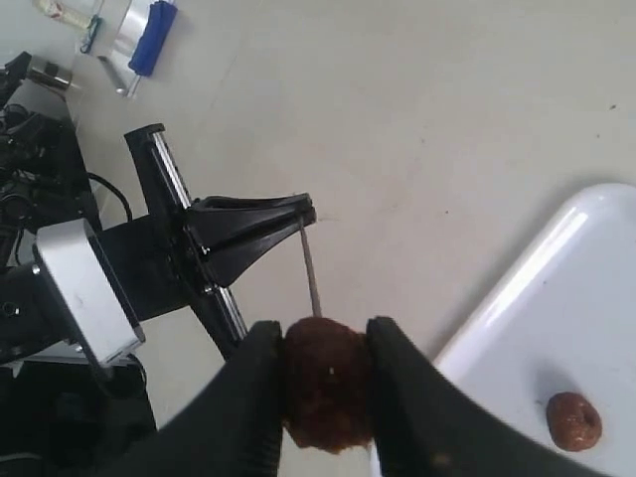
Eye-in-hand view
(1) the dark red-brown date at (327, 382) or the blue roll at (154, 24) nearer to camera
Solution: The dark red-brown date is nearer.
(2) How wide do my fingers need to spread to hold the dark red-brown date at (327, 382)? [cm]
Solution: Somewhere near 1.8 cm.
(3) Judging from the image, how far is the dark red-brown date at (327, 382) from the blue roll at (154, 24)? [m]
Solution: Around 1.098 m, point to point.
